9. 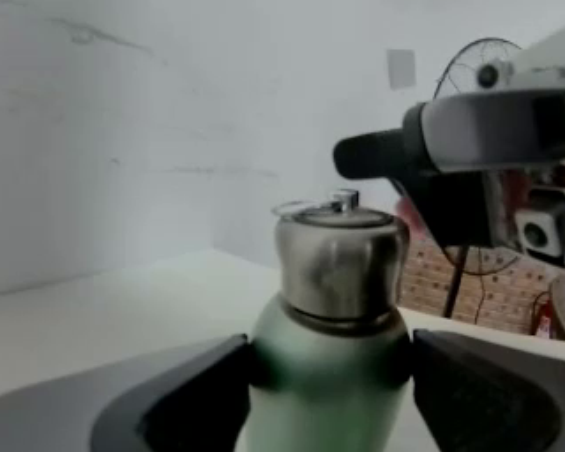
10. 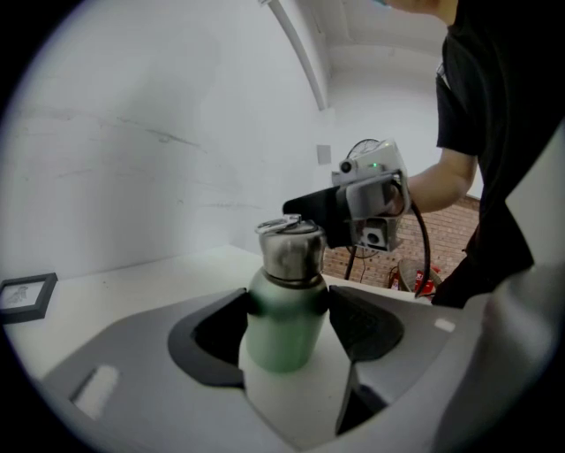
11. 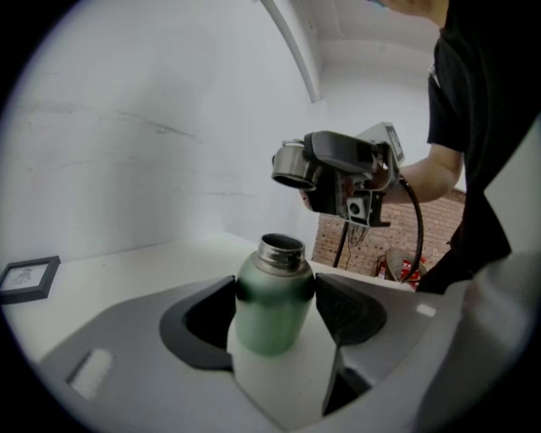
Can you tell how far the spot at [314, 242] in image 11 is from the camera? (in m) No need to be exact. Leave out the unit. 1.71
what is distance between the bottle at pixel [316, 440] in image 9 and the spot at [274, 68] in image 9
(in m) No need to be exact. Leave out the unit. 0.59
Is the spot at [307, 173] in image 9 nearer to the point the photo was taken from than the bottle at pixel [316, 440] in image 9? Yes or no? No
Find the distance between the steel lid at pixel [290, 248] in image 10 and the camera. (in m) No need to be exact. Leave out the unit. 0.09
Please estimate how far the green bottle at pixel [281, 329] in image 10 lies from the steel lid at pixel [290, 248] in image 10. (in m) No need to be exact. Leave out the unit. 0.07
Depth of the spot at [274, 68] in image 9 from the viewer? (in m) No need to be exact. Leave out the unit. 0.51
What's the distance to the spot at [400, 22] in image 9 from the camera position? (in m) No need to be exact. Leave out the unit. 1.13
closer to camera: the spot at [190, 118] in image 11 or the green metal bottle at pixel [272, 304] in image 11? green metal bottle at pixel [272, 304] in image 11
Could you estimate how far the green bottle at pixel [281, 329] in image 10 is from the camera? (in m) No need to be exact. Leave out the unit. 0.09
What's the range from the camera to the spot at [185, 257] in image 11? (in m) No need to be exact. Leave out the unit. 0.25
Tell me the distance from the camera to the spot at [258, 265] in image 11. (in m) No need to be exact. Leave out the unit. 0.10
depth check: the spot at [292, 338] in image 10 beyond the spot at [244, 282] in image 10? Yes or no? No
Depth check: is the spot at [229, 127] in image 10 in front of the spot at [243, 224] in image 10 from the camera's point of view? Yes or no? Yes
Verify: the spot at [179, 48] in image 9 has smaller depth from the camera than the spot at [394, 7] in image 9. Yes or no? Yes
